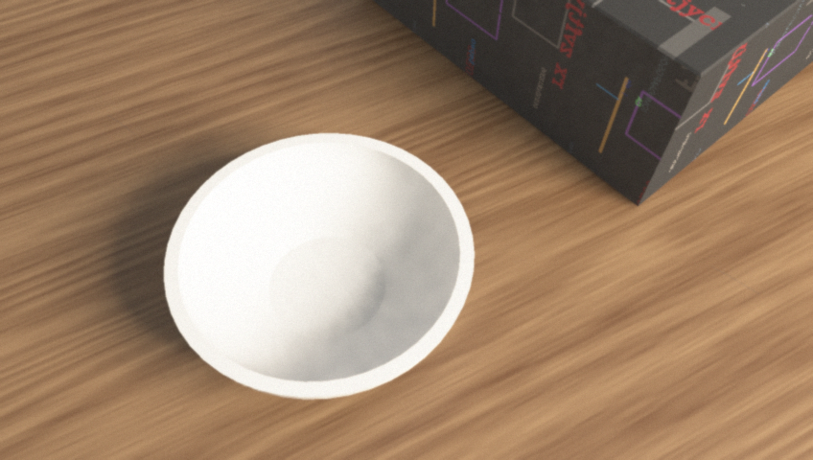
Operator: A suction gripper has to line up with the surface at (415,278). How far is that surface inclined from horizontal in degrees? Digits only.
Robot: 33
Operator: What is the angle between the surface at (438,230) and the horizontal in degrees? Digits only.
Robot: 52
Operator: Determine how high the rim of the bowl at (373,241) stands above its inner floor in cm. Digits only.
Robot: 2.6
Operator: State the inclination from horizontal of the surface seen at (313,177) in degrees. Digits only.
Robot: 44
